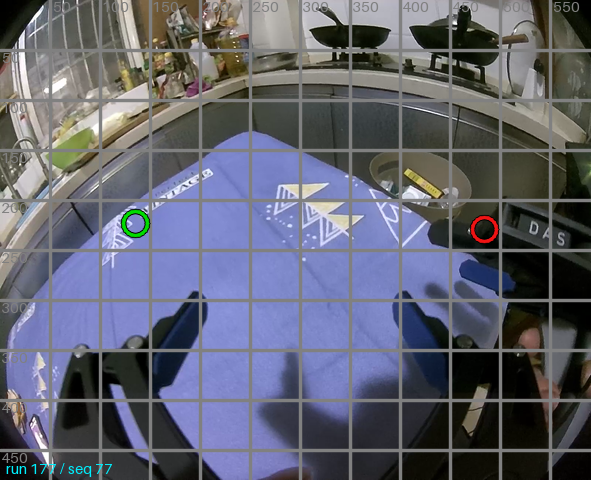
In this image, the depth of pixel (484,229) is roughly 0.090 m.
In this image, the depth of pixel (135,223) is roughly 0.351 m.
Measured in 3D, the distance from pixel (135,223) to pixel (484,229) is 0.484 m.
